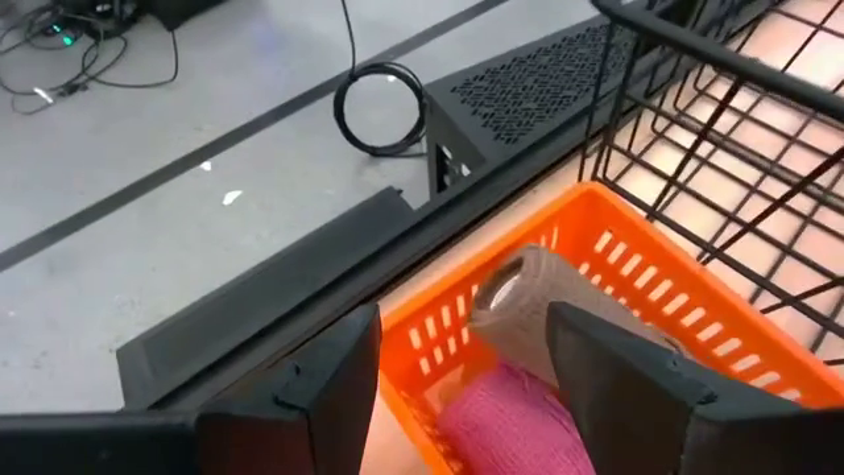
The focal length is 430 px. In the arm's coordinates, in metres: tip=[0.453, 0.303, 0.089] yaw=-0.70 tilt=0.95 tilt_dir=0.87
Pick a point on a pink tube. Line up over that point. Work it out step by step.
Pink tube: pixel (508, 420)
Where the gripper would land: (452, 397)
Offset right in the picture ≈ 0.016 m
Offset up in the picture ≈ -0.016 m
Picture right, in the arm's axes = (cos(yaw), sin(yaw)) = (cos(-0.70), sin(-0.70)) = (0.765, -0.644)
Picture up, in the arm's axes = (-sin(yaw), cos(yaw)) = (0.644, 0.765)
Move = offset right * picture right + offset up * picture up = 0.016 * (0.765, -0.644) + (-0.016) * (0.644, 0.765) = (0.002, -0.023) m
Target = tip + move = (0.453, 0.303) + (0.002, -0.023) = (0.455, 0.280) m
Length of the move = sqrt(0.002^2 + (-0.023)^2) = 0.023 m
Lined up already (within 0.02 m)? 0.023 >= 0.02, so no
